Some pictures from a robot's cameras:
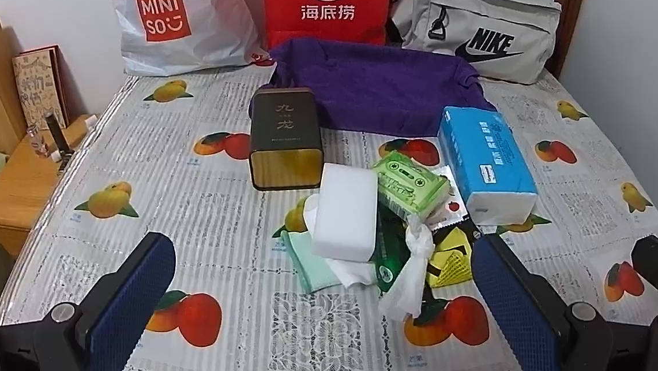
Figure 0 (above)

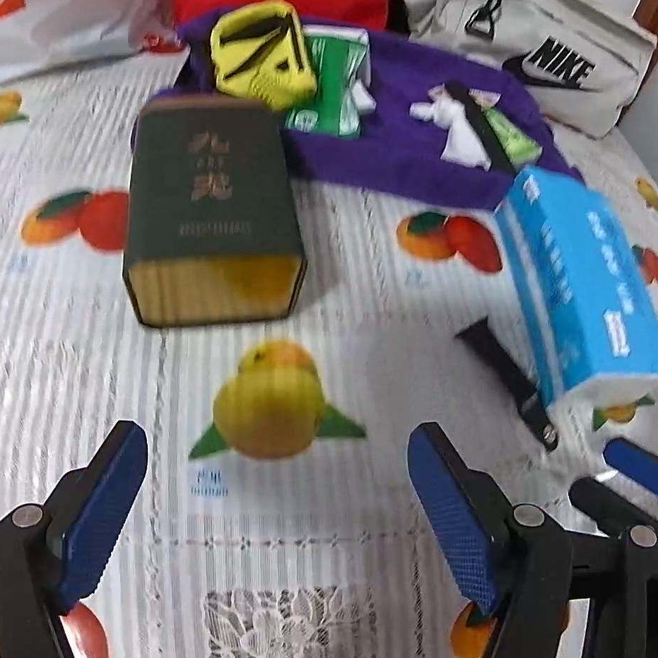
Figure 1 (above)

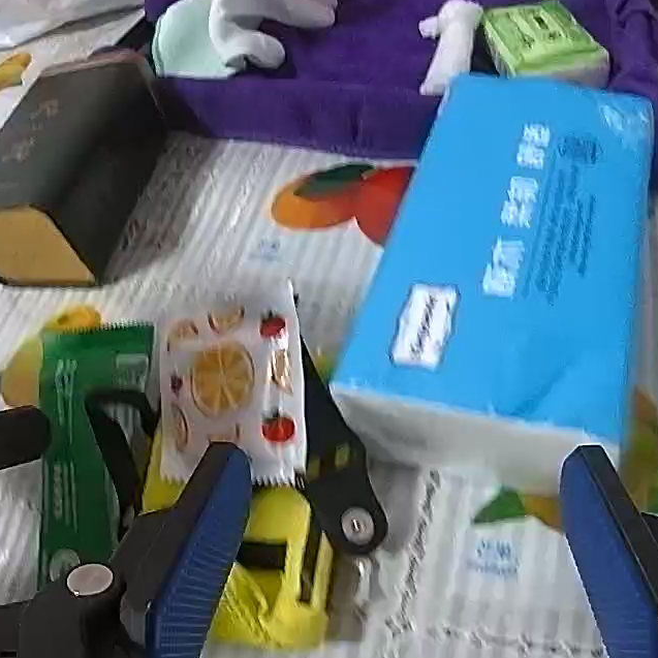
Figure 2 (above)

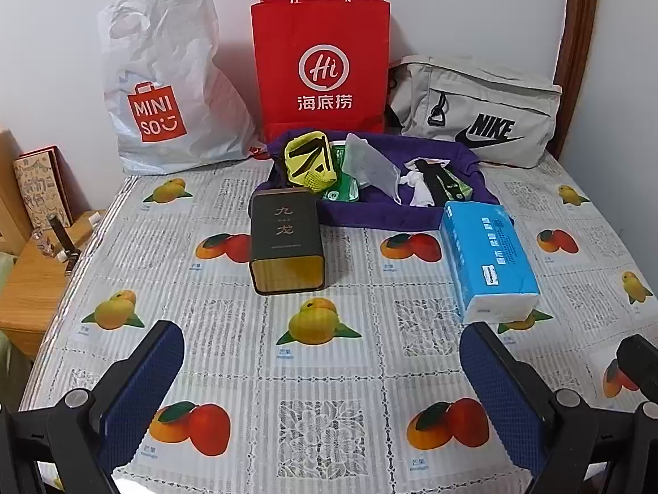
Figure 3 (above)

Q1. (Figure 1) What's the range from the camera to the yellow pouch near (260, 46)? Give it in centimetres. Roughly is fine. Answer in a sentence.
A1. Along the camera's viewing axis, the yellow pouch near (260, 46) is 28 centimetres out.

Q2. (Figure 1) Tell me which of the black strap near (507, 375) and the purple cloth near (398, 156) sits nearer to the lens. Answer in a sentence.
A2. Weighing the black strap near (507, 375) against the purple cloth near (398, 156) for camera distance, the nearer is the black strap.

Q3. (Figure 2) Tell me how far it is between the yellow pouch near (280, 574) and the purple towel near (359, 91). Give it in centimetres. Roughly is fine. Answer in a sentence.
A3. The Euclidean distance from the yellow pouch near (280, 574) to the purple towel near (359, 91) measures 22 centimetres.

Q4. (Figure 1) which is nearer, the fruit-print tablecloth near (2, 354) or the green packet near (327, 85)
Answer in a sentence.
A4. Depth-wise, of the fruit-print tablecloth near (2, 354) and the green packet near (327, 85), the nearer is the fruit-print tablecloth.

